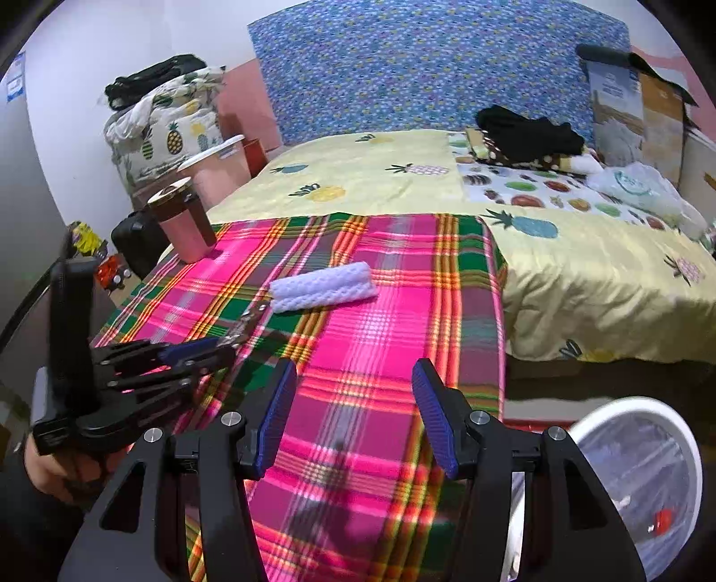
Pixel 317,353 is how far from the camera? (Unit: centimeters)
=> 24.0 centimeters.
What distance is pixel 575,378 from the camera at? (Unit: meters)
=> 0.571 meters.
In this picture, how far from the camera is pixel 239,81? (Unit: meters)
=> 1.078 meters.
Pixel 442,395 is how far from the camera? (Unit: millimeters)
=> 84 millimeters.
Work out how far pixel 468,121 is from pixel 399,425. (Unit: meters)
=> 1.279 meters.
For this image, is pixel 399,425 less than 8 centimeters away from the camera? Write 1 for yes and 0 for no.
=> 0
